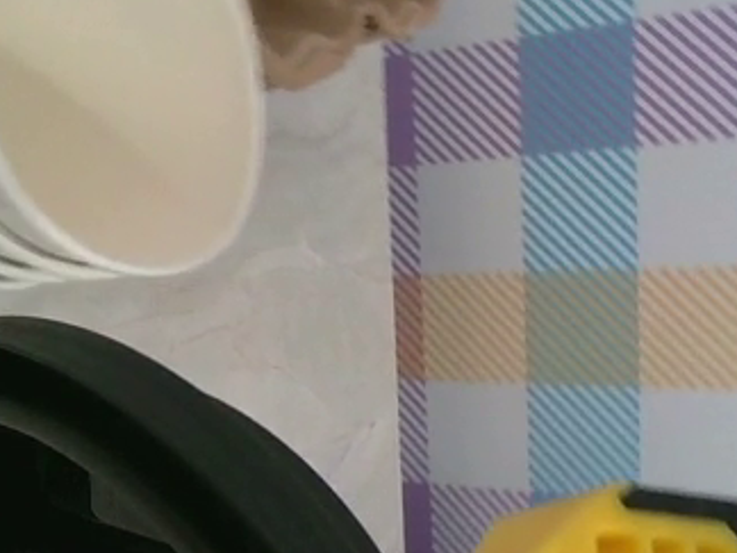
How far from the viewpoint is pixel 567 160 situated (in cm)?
67.6

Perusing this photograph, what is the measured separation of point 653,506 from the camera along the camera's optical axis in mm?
183

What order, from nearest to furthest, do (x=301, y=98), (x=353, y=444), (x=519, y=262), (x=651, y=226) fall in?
1. (x=301, y=98)
2. (x=353, y=444)
3. (x=651, y=226)
4. (x=519, y=262)

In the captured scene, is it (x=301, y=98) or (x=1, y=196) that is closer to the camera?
(x=1, y=196)

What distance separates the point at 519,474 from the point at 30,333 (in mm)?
658

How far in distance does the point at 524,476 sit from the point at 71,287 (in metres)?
0.428

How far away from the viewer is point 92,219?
187 mm

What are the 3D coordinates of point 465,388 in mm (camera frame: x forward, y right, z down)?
(725, 79, 92)

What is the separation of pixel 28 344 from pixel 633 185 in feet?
2.023

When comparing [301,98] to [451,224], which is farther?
[451,224]

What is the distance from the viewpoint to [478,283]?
715 millimetres

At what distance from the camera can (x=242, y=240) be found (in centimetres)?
50.8

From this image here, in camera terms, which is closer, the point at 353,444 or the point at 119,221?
the point at 119,221

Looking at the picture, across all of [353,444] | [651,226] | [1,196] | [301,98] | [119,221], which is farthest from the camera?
[651,226]

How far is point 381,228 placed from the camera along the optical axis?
65.0 cm

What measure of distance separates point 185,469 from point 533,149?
25.31 inches

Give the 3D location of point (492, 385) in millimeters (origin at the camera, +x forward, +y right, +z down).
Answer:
(714, 100, 88)

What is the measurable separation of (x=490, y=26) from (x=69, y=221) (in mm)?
571

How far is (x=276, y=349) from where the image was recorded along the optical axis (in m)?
0.534

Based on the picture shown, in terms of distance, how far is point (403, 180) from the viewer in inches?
29.19

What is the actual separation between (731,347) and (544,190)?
0.179 metres

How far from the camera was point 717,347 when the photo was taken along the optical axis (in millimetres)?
629

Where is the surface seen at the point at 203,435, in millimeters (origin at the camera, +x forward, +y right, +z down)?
(73, -14, 13)
